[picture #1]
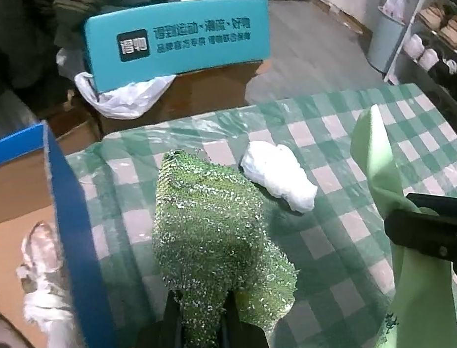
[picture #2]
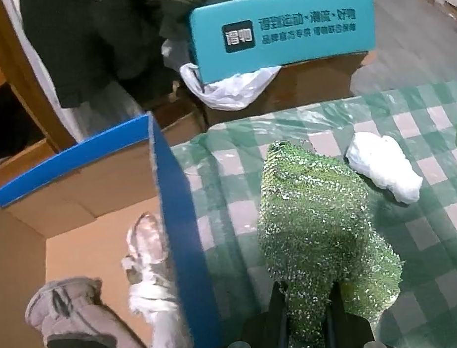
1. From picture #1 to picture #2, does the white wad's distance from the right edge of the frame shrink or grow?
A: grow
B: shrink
B
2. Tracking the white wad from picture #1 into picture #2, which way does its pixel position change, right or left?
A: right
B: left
A
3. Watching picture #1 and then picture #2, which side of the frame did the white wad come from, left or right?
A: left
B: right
A
